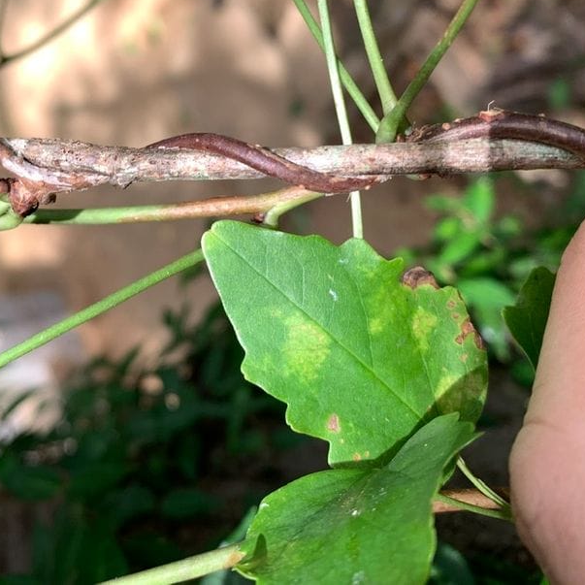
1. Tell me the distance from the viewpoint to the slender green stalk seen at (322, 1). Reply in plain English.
The camera is 13.4 centimeters from the slender green stalk seen at (322, 1).
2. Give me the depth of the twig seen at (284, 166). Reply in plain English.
Maybe 12.5 centimeters.
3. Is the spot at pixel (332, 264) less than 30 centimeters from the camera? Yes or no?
Yes.
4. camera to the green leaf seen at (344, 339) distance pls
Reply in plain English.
That's 12.2 centimeters.
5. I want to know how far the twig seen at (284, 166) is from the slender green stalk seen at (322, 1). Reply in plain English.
They're about 2.2 centimeters apart.
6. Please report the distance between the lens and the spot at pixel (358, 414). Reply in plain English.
About 12.1 centimeters from the camera.
